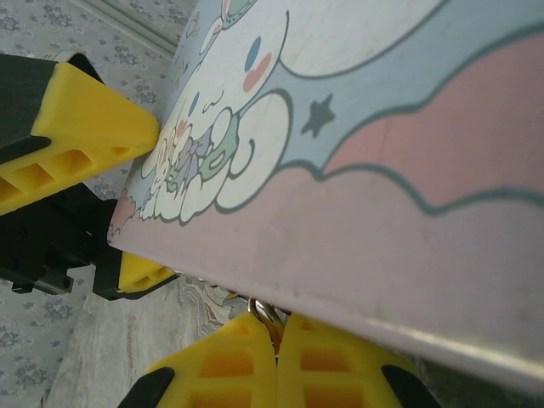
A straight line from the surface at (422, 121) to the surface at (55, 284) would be 20.4 centimeters long.
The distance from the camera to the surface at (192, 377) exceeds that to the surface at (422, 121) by 2.0 centimeters.
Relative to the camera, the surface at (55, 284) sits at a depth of 18.1 centimeters.
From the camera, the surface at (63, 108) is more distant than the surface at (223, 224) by 3.9 centimeters.
